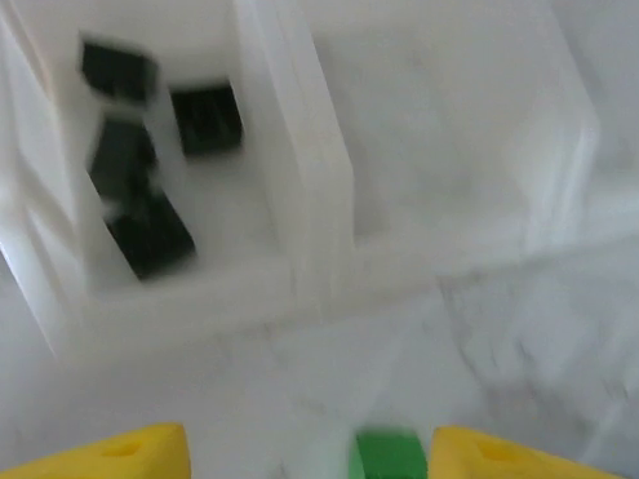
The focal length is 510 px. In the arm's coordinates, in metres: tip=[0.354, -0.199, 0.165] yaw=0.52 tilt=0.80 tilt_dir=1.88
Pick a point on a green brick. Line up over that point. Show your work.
Green brick: pixel (387, 474)
Where the gripper would land: (243, 438)
Error right in the picture: about 0.061 m
Error up in the picture: about -0.014 m
Picture right, in the arm's axes = (cos(yaw), sin(yaw)) = (cos(0.52), sin(0.52)) = (0.868, 0.497)
Picture up, in the arm's axes = (-sin(yaw), cos(yaw)) = (-0.497, 0.868)
Move = error right * picture right + error up * picture up = 0.061 * (0.868, 0.497) + (-0.014) * (-0.497, 0.868) = (0.060, 0.018) m
New position = tip + move = (0.354, -0.199) + (0.060, 0.018) = (0.414, -0.181) m
Distance to move = sqrt(0.060^2 + 0.018^2) = 0.063 m
Lined up before moving (within 0.02 m)? 0.063 >= 0.02, so no
